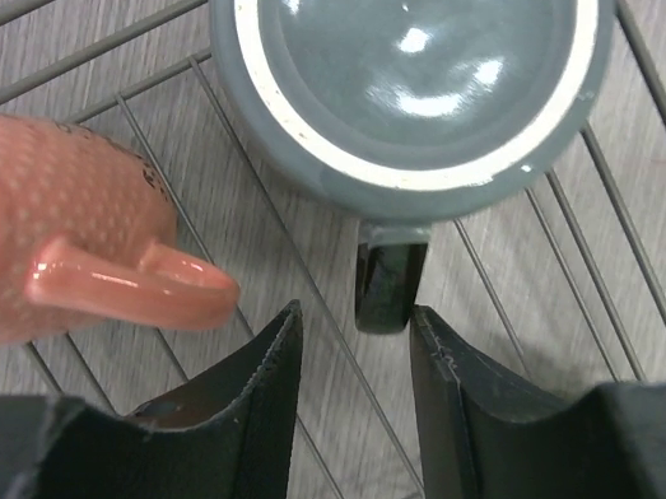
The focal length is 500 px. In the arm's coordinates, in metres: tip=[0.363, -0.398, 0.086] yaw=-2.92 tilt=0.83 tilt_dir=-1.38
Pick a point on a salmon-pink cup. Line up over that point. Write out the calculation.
Salmon-pink cup: at (59, 229)
Spot straight below the gripper: (360, 312)
Gap right in the image ≈ -0.069 m
Gap up in the image ≈ 0.025 m
Image right, in the arm's axes = (cos(yaw), sin(yaw)) = (cos(-2.92), sin(-2.92)) = (-0.976, -0.220)
Image up, in the arm's axes = (-sin(yaw), cos(yaw)) = (0.220, -0.976)
Move = gap right * image right + gap up * image up = -0.069 * (-0.976, -0.220) + 0.025 * (0.220, -0.976) = (0.073, -0.009) m
Target = tip + move = (0.363, -0.398) + (0.073, -0.009) = (0.436, -0.407) m
Distance to move = sqrt(0.073^2 + (-0.009)^2) = 0.074 m
Lined up before the move (within 0.02 m)? 0.074 >= 0.02, so no
